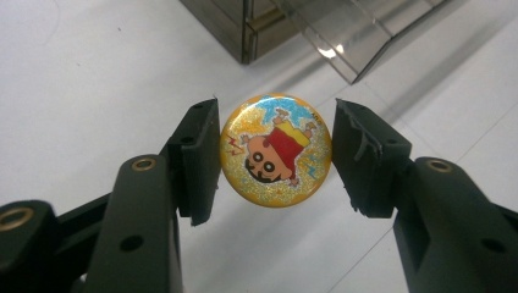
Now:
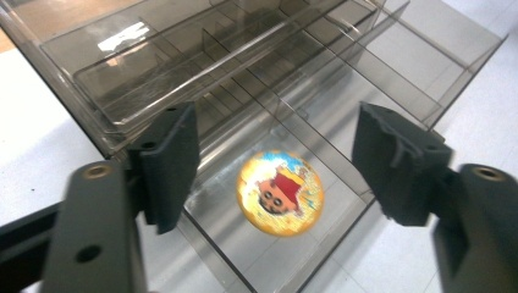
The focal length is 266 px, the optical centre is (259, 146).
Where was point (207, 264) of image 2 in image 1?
hidden
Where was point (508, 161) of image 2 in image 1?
out of view
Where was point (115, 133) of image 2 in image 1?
out of view
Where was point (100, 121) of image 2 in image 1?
out of view
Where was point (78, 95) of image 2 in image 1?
out of view
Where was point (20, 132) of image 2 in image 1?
out of view
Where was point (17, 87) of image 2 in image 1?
out of view
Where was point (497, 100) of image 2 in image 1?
out of view
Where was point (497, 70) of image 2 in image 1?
out of view
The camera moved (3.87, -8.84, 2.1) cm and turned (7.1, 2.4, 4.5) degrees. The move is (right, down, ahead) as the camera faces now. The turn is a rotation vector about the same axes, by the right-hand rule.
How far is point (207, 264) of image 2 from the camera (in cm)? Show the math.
In image 1: hidden, so can't triangulate
Depth by eye: about 17.6 cm
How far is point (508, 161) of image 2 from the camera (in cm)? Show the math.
In image 1: out of view, so can't triangulate
Depth by eye: about 23.9 cm
